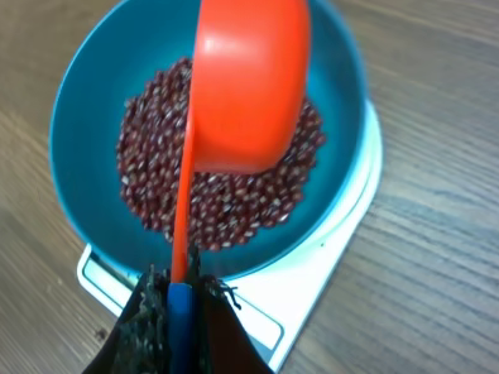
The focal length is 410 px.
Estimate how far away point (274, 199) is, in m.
0.230
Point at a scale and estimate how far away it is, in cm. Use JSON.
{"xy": [277, 308], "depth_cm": 23.8}
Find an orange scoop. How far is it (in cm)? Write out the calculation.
Pixel: (252, 43)
Opposite edges: (187, 121), (292, 133)
Apparent span = √((292 − 187)² + (133 − 121)²) = 106 px
Actual span ≈ 2.8 cm
Distance = focal length × actual span ÷ apparent span = 410 × 2.8 ÷ 106 = 10.8 cm
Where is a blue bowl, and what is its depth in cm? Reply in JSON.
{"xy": [142, 37], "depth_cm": 25.4}
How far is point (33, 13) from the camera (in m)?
0.414
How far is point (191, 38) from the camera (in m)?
0.267
